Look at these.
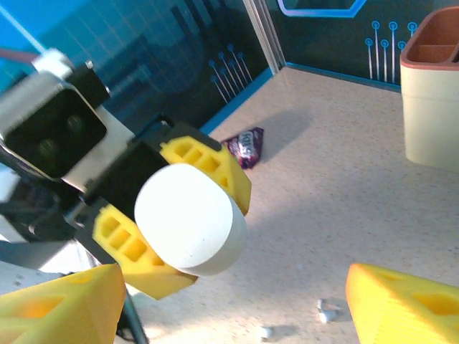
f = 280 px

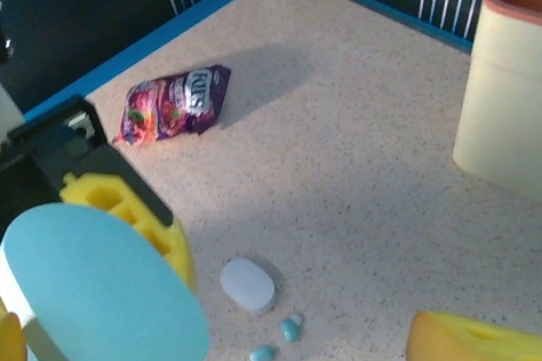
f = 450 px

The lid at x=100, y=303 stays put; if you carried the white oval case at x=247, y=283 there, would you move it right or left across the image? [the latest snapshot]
left
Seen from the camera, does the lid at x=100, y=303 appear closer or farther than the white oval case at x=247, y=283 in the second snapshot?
closer
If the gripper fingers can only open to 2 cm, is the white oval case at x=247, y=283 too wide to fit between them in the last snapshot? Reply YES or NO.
YES
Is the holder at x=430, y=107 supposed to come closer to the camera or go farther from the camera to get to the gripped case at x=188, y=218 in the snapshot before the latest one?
closer
